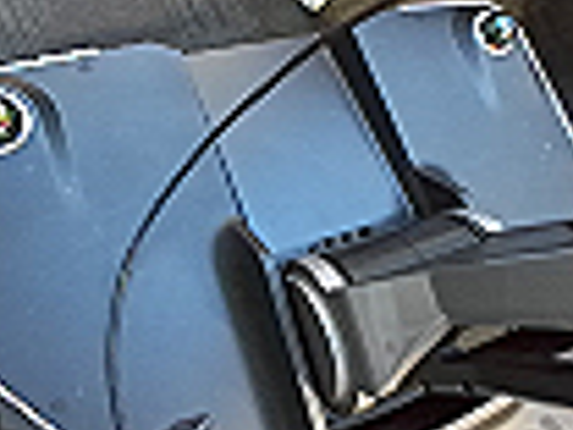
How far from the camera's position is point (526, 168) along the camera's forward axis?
22.48 inches

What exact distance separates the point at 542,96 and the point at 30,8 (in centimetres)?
68.9

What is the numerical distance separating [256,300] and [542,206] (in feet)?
1.173

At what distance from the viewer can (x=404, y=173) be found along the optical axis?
0.525 m

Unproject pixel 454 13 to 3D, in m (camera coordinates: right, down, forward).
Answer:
(0.196, -0.235, 0.593)

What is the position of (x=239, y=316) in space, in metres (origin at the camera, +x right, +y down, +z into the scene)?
(-0.039, 0.085, 0.408)

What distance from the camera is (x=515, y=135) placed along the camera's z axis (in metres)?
0.578

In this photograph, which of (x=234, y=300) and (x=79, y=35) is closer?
(x=234, y=300)

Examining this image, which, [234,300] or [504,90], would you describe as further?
[504,90]

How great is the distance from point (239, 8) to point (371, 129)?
1.310ft

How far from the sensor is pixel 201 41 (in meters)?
0.775

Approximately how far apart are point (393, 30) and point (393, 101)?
0.090 metres

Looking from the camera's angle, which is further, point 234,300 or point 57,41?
point 57,41

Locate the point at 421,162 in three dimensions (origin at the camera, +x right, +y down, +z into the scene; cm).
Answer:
(14.0, -5.4, 52.3)

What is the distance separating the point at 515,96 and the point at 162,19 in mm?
512

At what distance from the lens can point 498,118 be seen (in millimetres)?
576

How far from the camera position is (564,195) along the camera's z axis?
1.904 feet

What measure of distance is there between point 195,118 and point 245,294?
16.5 centimetres

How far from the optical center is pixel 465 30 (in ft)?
1.929

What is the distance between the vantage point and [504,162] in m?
0.562

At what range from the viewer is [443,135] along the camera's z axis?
1.783 ft
